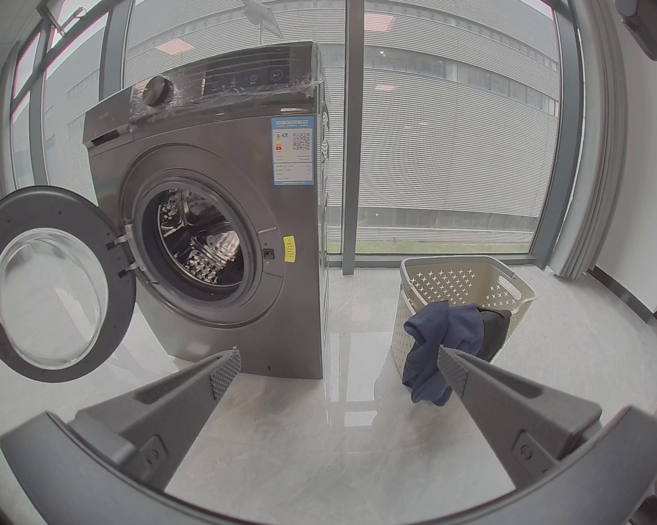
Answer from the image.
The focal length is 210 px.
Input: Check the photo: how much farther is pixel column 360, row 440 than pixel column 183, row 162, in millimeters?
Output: Around 149 millimetres.
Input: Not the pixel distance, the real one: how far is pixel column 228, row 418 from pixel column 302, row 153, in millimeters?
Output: Around 717 millimetres.
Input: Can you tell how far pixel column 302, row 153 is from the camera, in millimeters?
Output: Around 310 millimetres.
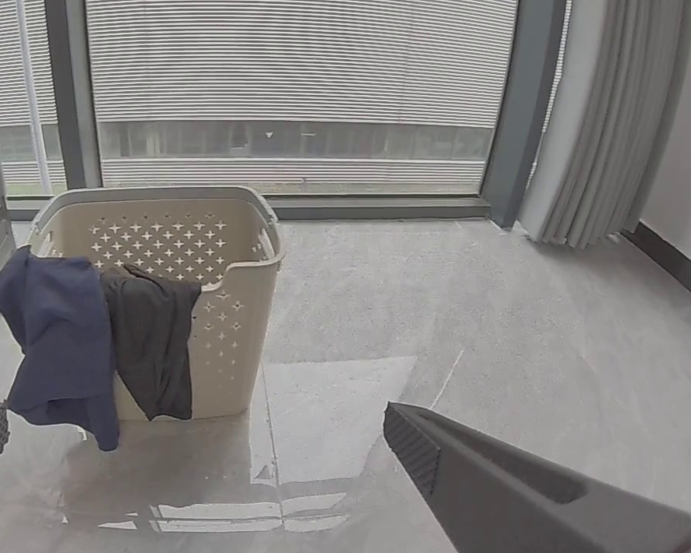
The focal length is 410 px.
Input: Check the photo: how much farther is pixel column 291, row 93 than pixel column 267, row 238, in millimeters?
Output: Around 548 millimetres.
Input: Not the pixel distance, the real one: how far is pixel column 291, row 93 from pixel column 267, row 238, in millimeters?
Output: Around 750 millimetres.
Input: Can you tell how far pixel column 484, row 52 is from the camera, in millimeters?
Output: Around 1323 millimetres.
